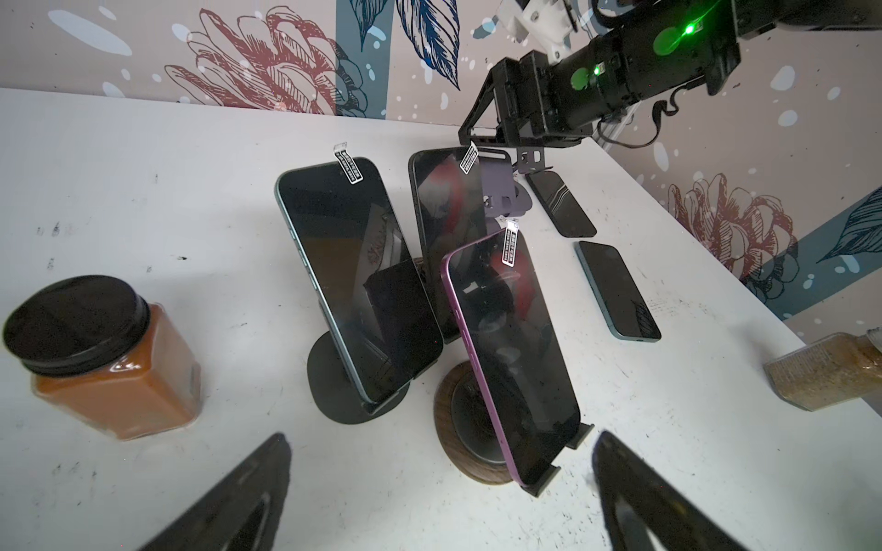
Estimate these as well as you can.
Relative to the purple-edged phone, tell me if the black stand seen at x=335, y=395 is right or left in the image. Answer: left
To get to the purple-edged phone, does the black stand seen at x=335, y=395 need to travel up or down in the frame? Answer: up
